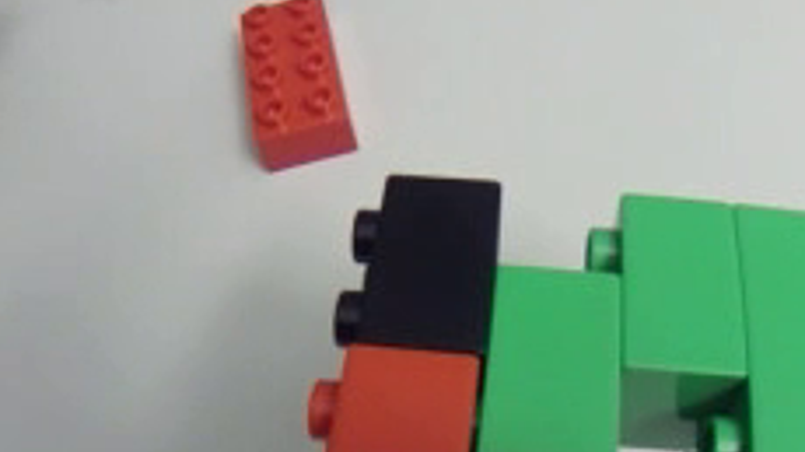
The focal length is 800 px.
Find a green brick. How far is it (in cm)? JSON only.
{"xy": [547, 411], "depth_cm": 10.5}
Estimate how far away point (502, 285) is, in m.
0.116
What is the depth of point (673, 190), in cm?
24.1
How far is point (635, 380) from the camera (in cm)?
10.8
